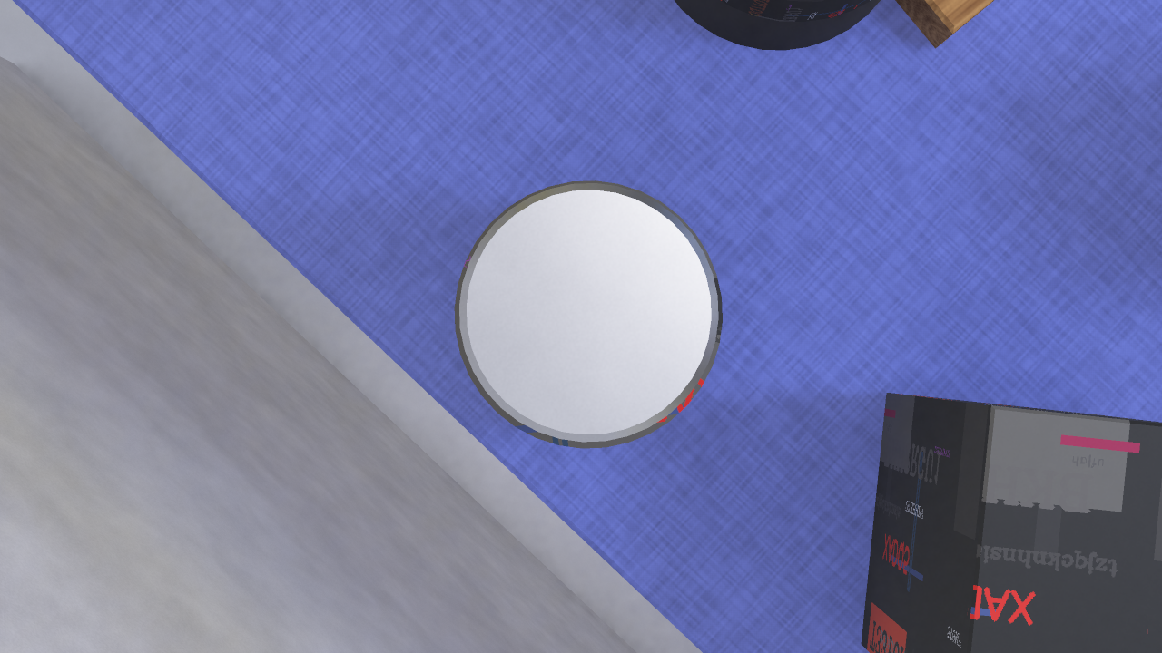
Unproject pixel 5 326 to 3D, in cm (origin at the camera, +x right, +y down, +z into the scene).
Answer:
(-23.9, 0.0, 57.5)

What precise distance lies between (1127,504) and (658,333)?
12.3 centimetres

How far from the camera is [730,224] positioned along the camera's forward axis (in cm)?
46.1

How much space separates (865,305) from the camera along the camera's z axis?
0.460m

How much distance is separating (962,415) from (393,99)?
0.214 metres

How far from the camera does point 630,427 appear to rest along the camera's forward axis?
35.0 centimetres

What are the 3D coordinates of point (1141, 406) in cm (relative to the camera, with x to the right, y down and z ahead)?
(18.6, 2.7, 45.9)

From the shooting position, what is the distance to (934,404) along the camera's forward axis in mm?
395

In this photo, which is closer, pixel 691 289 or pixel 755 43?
pixel 691 289

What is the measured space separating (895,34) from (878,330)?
0.099 m

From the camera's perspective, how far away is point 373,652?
599mm

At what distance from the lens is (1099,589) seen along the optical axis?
0.339 m

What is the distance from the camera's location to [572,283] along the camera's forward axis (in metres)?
0.351

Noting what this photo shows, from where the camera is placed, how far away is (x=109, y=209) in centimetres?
98.3

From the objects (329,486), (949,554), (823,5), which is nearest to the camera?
(949,554)

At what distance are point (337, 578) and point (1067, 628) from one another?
39.3cm

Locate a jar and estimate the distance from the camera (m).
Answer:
(588,314), 0.351 m

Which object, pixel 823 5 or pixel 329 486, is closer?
pixel 823 5
